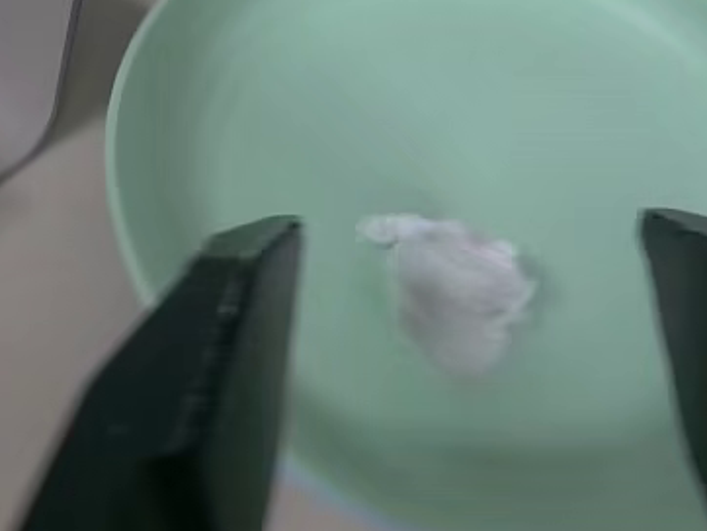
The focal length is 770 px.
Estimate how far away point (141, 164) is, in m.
0.172
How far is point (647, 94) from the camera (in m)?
0.245
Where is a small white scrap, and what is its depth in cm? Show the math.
Location: (446, 285)
Endpoints: (429, 219), (496, 362)
Size in the image = sqrt((496 - 429)^2 + (362 - 219)^2) = 158 px
Real size: about 3.9 cm
Depth = focal length * real size / size in the image = 770 * 3.9 / 158 = 19.0 cm
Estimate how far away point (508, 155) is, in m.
0.222
